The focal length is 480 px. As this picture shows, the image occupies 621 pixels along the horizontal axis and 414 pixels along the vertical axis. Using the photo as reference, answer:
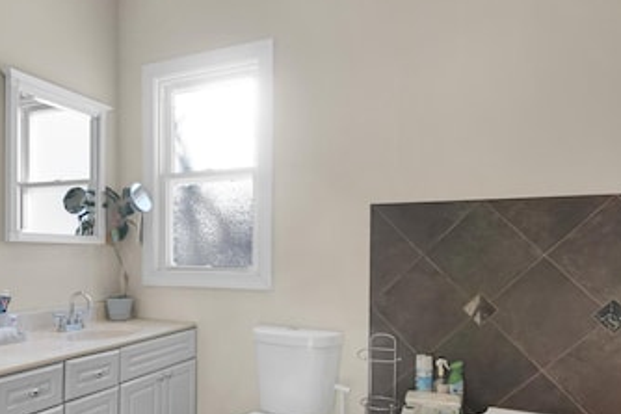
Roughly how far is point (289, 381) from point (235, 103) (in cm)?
152

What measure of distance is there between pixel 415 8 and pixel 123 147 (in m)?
1.76

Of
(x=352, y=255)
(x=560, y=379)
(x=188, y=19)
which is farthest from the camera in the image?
(x=188, y=19)

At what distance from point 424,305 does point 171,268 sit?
1.41m

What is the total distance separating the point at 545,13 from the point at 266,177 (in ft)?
4.49

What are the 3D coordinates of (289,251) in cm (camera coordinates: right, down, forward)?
(-12, 24, 242)

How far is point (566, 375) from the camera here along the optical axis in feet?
6.39

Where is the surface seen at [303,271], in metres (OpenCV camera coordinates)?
(-0.04, 0.34, 2.38)

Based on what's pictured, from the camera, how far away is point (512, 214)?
2.08m

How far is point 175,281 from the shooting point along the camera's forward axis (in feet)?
8.57

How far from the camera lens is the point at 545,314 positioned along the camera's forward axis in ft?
6.56

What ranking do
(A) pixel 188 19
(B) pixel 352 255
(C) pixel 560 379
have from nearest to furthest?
(C) pixel 560 379
(B) pixel 352 255
(A) pixel 188 19

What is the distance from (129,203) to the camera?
8.73 feet

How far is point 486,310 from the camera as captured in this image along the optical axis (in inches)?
81.7

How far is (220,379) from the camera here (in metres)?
2.48

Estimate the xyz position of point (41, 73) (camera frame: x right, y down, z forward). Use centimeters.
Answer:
(-137, -67, 236)

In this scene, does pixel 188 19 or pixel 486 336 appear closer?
pixel 486 336

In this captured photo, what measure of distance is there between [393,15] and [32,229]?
2.00m

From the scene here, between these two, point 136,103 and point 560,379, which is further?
point 136,103

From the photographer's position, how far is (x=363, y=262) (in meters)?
2.28

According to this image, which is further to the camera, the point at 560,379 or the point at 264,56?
the point at 264,56

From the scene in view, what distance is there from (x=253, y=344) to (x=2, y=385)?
122 centimetres

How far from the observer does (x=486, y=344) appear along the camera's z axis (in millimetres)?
2057
